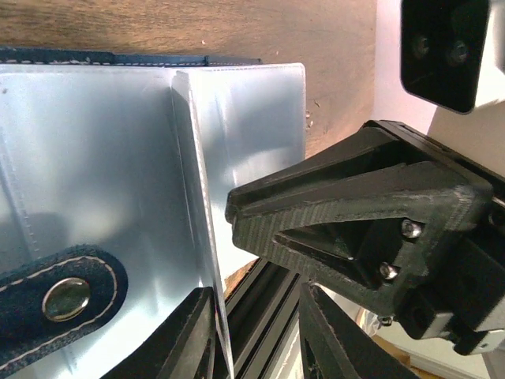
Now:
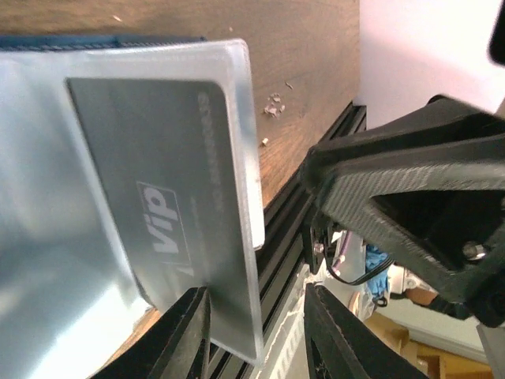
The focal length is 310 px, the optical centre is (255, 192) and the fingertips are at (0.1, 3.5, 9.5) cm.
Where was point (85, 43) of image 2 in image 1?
[186, 61]
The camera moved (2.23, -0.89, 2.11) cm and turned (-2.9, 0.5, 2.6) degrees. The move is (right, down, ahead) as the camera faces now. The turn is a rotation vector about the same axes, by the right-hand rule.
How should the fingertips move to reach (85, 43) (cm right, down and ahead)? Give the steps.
In image 1: (186, 61)
Lens distortion: small
Without the rotation = (186, 61) rotated by (2.9, -0.5, -2.6) degrees = (175, 45)
Shift in x = 175 - 85 = 90 px
Pixels from centre = 175 - 255 = -80 px
Depth = (focal length * move right - pixels from centre * move ahead) / shift = (310 * 2.23 - (-80) * 2.11) / 90 = (691.3 - (-168.8)) / 90 = 860.1 / 90 = 9.6 cm
Right of the camera = (x - centre x) * depth / focal length = (85 - 255) * 9.6 / 310 = -5.3 cm
Down from the camera = (y - centre y) * depth / focal length = (43 - 192) * 9.6 / 310 = -4.6 cm
Offset = (right, down, depth) - fingertips = (-5.3, -4.6, 9.6) - (0.1, 3.5, 9.5) = (-5.4, -8.1, 0.1) cm
Between the fingers? no
